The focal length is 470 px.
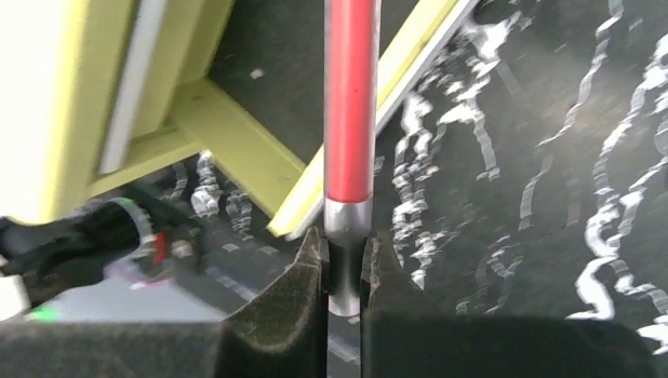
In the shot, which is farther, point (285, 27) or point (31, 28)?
point (285, 27)

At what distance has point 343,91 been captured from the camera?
0.109 metres

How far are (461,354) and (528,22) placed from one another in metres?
0.259

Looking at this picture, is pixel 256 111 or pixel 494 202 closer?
pixel 494 202

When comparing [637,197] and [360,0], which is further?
[637,197]

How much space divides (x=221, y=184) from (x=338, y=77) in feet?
1.192

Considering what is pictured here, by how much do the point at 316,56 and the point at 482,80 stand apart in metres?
0.111

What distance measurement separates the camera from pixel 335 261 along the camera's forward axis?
112 mm

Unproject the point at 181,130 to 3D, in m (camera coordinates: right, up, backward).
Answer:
(-0.105, 0.041, -0.335)

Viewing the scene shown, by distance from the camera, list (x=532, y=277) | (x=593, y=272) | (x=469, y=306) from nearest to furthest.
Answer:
(x=593, y=272)
(x=532, y=277)
(x=469, y=306)

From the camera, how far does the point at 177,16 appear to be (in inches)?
10.01

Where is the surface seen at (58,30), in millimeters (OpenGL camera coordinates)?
(-105, 61, -188)

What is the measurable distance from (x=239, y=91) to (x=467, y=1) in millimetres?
206

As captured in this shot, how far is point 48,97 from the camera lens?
0.208 metres

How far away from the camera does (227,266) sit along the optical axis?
0.505 meters

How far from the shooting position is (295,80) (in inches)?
13.01

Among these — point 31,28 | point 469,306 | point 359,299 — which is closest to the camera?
point 359,299

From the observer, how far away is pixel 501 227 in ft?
1.006

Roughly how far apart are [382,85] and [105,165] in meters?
0.163

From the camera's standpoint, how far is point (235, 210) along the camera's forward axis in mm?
459

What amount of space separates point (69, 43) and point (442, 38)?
157 mm

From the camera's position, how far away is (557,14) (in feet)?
0.780

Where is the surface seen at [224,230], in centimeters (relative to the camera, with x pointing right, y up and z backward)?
(-10.8, -4.2, -48.2)
